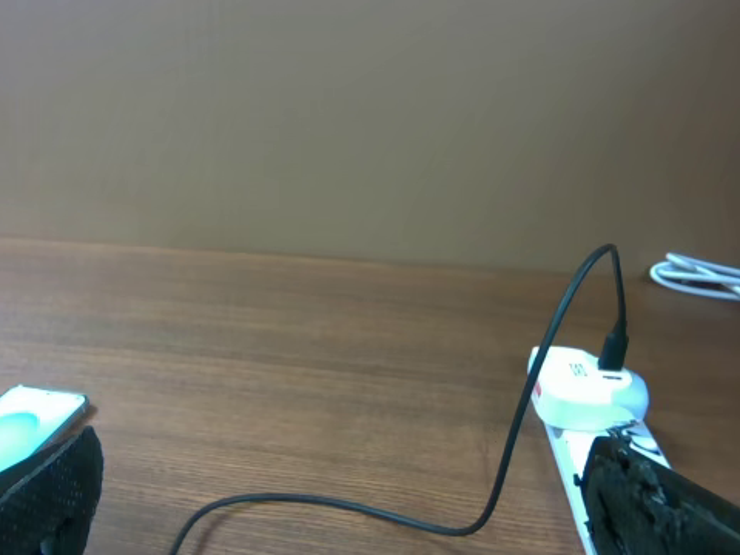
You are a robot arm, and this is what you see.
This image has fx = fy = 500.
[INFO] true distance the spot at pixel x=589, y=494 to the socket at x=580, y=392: 25.7 centimeters
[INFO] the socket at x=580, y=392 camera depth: 33.3 centimeters
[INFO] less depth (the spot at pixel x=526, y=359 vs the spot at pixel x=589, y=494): The spot at pixel x=589, y=494
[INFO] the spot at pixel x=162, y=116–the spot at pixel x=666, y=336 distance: 60.0 centimeters
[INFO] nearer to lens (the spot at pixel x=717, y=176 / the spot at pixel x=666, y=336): The spot at pixel x=666, y=336
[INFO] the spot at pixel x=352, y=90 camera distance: 56.0 centimeters
